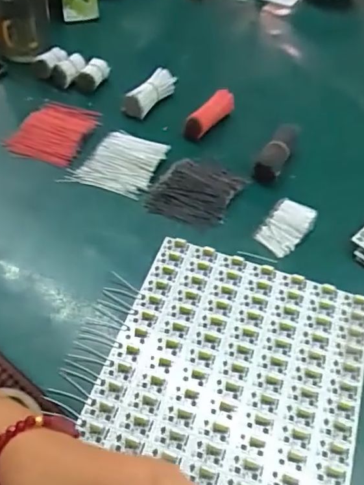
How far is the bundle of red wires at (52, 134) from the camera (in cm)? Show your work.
Edge pixels: (5, 147), (99, 115)
Physical span ≈ 14.2 cm
Span in pixels = √((99 − 5)² + (147 − 115)²) = 99 px
Focal length ≈ 480 px
Depth = focal length × physical span / span in pixels = 480 × 14.2 / 99 = 68.8 cm
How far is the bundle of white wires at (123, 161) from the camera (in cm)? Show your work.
Edge pixels: (63, 180), (169, 146)
Physical span ≈ 15.4 cm
Span in pixels = √((169 − 63)² + (180 − 146)²) = 111 px
Depth = focal length × physical span / span in pixels = 480 × 15.4 / 111 = 66.6 cm
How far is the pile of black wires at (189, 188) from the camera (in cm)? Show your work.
Edge pixels: (145, 206), (245, 182)
Physical span ≈ 13.4 cm
Span in pixels = √((245 − 145)² + (206 − 182)²) = 103 px
Depth = focal length × physical span / span in pixels = 480 × 13.4 / 103 = 62.4 cm
